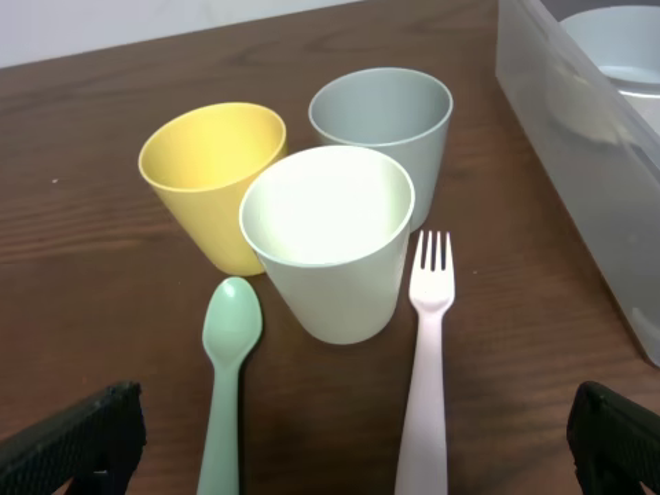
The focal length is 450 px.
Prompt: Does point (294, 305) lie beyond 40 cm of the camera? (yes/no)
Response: No.

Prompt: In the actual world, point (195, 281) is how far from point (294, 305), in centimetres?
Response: I'd say 10.0 cm.

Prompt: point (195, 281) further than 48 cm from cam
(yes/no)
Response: No.

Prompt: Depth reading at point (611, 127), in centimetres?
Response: That's 19.5 cm.

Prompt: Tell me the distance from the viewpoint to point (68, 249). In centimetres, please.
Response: Somewhere near 32.5 cm.

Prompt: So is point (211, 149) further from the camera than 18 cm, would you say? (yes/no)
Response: Yes.

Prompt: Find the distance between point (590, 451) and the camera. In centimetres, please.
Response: 8.1 cm, roughly.

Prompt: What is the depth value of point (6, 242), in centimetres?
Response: Maybe 33.9 cm.

